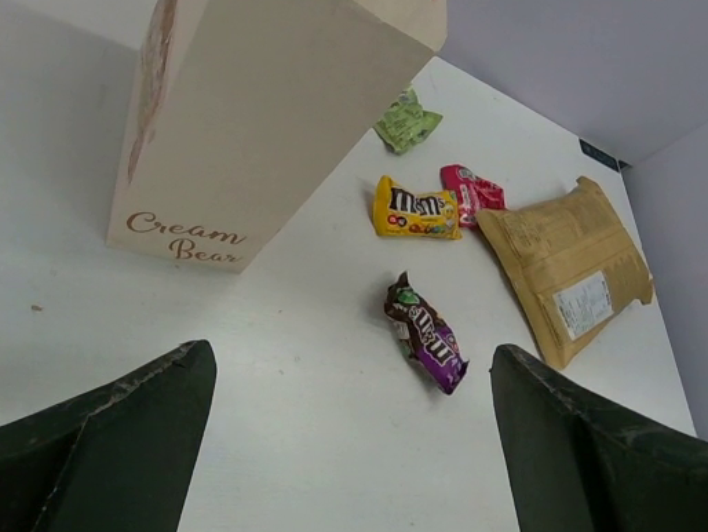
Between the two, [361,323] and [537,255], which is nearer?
[361,323]

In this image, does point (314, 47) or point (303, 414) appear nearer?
point (314, 47)

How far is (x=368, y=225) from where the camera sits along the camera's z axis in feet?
1.91

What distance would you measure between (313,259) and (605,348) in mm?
451

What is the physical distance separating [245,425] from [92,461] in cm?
34.9

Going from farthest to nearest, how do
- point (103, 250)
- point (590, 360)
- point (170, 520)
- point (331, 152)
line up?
point (590, 360), point (103, 250), point (331, 152), point (170, 520)

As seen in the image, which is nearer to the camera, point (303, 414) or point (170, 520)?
point (170, 520)

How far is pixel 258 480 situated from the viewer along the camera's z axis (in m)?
0.41

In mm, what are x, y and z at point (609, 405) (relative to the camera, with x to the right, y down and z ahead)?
(46, 25, 95)

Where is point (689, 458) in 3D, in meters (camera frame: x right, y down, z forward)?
(0.043, 0.025, 0.066)

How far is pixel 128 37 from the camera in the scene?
0.52 meters

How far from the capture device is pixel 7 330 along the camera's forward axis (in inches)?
14.31

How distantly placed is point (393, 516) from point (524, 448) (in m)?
0.38

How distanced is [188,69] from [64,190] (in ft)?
0.69

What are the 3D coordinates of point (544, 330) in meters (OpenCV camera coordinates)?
(0.230, 0.077, 0.642)

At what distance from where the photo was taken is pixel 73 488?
81 millimetres

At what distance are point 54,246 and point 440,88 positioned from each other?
0.55 meters

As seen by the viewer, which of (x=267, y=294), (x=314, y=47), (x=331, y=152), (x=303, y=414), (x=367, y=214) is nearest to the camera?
(x=314, y=47)

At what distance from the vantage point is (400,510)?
459mm

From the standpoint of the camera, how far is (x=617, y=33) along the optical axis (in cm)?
77.3

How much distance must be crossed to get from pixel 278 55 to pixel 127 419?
21.5 centimetres

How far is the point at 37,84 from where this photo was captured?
17.64 inches

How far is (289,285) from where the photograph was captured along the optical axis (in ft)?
1.63
